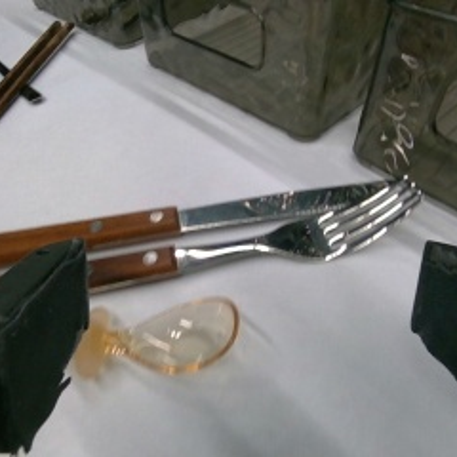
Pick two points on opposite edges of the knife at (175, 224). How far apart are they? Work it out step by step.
True span ~ 1.4 cm
Edges: (172, 205), (177, 235)
Span in pixels = sqrt((177 - 172)**2 + (235 - 205)**2) = 30 px
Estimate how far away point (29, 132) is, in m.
0.253
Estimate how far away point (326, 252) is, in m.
0.172
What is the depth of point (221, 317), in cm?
15.5
